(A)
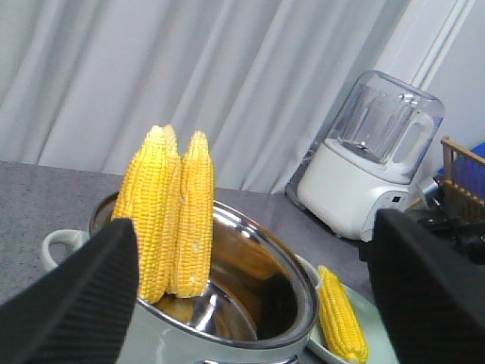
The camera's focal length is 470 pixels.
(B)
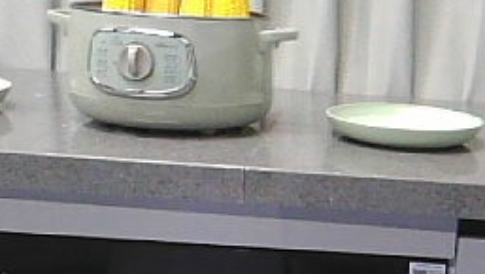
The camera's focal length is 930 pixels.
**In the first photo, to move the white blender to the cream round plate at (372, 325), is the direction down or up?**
down

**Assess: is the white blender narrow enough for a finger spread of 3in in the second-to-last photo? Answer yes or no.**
no

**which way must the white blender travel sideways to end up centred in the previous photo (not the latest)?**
left

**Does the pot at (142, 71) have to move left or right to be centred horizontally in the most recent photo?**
right

